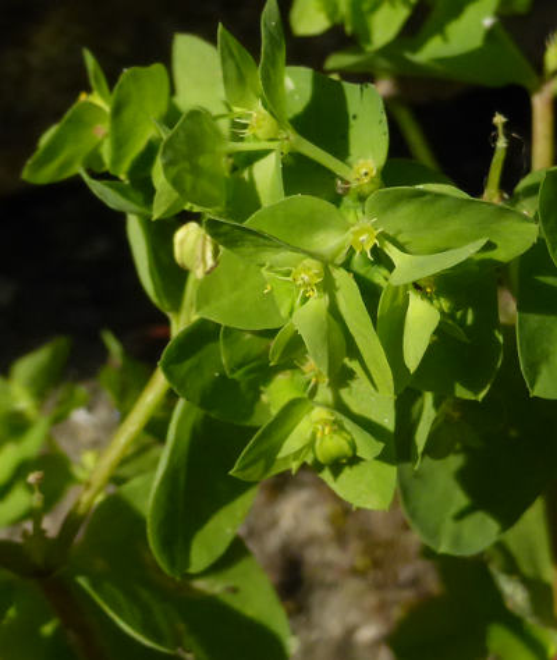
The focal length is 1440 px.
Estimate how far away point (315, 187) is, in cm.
8.4
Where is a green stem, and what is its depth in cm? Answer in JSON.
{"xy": [110, 462], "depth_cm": 9.7}
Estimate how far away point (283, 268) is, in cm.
7.9
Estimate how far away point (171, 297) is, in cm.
9.5
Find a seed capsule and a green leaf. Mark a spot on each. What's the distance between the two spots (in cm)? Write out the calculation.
Seed capsule: at (330, 439), depth ~ 8.5 cm
Green leaf: at (197, 492), depth ~ 9.1 cm
Offset in the image plane ~ 0.9 cm
Depth offset = 9.1 - 8.5 = 0.6 cm
Straight-line distance = sqrt(offset in the image plane**2 + depth offset**2) = sqrt(0.9**2 + 0.6**2) = 1.1 cm
